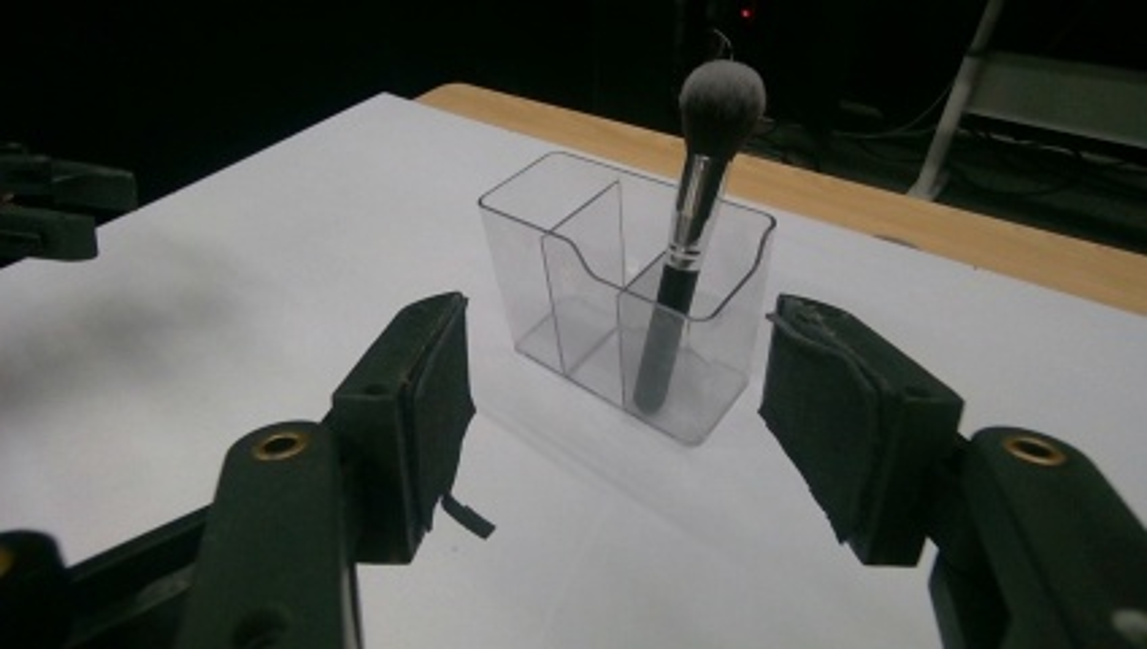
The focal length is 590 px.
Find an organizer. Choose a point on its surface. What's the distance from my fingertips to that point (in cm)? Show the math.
Where the fingertips would meet: at (618, 369), depth: about 11.2 cm
Organizer: at (580, 214), depth: about 27.8 cm
Ahead = object depth - fingertip depth = 27.8 - 11.2 = 16.6 cm
Right of the fingertips: about -0.5 cm
Down from the fingertips: about -6.1 cm
Straight-line distance = sqrt(ahead^2 + right^2 + down^2) = sqrt(16.6^2 + (-0.5)^2 + (-6.1)^2) = 17.7 cm
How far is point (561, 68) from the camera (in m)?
1.320
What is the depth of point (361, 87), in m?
0.920
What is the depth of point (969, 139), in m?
1.862
